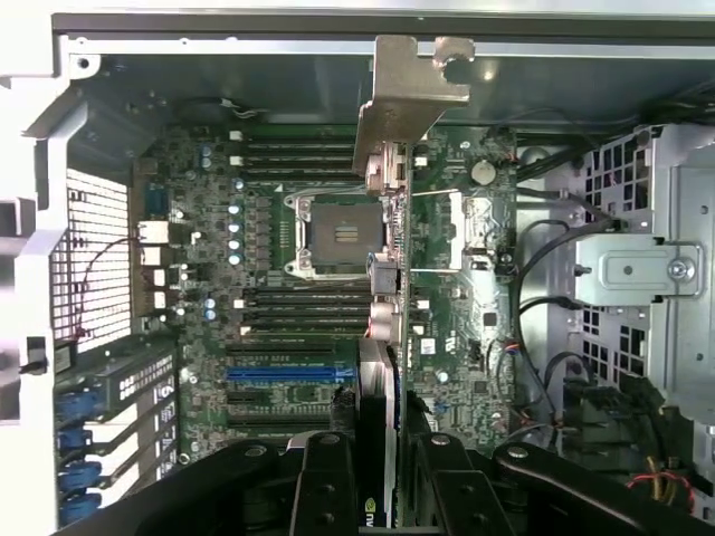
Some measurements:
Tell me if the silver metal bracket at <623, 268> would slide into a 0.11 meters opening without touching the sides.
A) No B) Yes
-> B) Yes
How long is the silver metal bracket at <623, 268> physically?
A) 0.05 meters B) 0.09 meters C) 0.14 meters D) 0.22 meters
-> B) 0.09 meters
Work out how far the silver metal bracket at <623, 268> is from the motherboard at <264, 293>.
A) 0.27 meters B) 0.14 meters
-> A) 0.27 meters
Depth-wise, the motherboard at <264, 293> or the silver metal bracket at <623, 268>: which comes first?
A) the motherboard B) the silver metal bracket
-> B) the silver metal bracket
